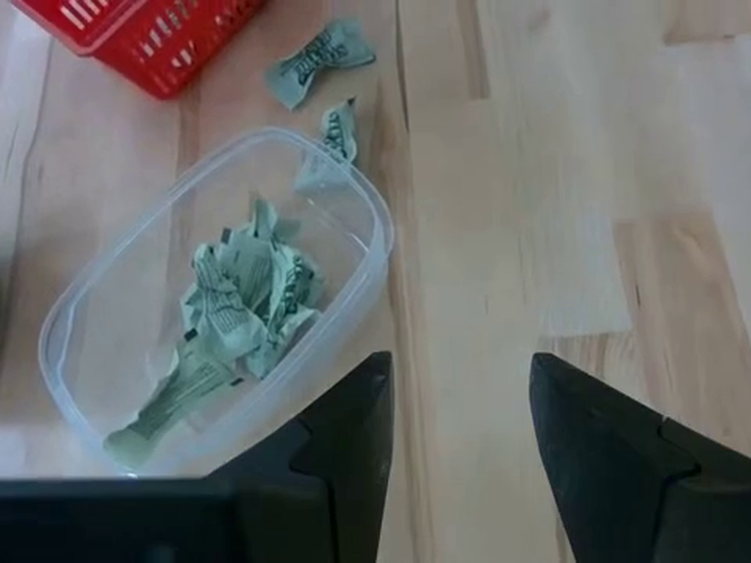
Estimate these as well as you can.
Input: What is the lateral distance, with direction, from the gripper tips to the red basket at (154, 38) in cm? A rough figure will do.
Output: Just about 15 cm left.
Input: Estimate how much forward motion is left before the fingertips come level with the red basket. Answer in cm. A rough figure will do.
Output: Approximately 19 cm.
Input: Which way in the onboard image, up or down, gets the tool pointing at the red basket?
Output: Head up to aim at the red basket.
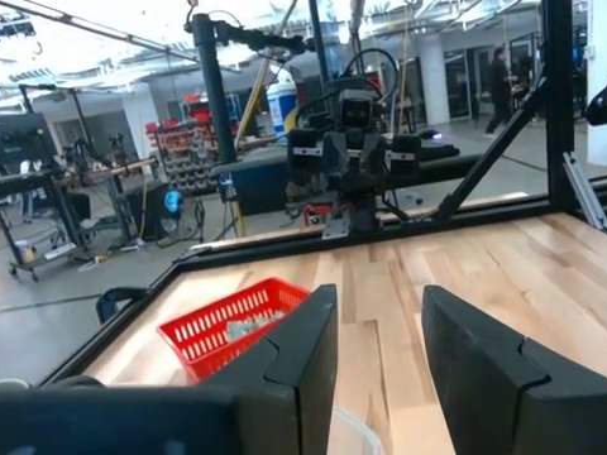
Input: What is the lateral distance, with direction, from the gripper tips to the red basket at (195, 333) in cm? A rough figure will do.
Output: Just about 17 cm left.
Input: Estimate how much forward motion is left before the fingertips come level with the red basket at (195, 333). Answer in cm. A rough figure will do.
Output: Approximately 28 cm.
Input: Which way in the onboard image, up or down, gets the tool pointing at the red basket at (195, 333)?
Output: Head down to aim at the red basket at (195, 333).
